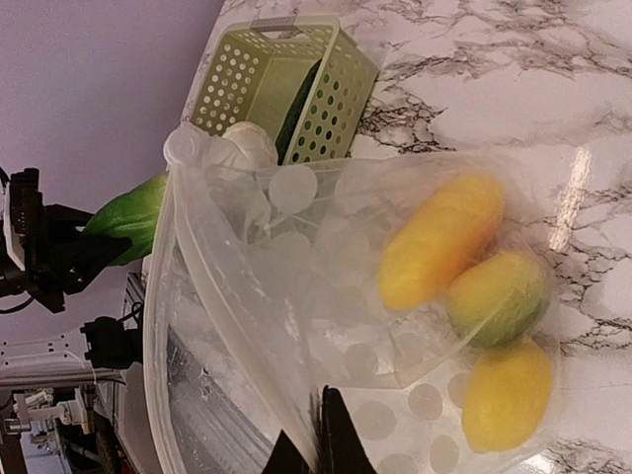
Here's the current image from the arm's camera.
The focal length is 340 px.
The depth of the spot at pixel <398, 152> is 30.2 centimeters.
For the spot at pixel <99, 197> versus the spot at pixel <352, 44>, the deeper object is the spot at pixel <99, 197>.
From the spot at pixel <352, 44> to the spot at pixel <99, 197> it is 60.1 centimeters.
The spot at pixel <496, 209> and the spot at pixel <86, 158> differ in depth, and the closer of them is the spot at pixel <496, 209>.
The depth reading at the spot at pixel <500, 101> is 23.9 centimeters.
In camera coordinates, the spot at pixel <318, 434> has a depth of 7.3 centimeters.
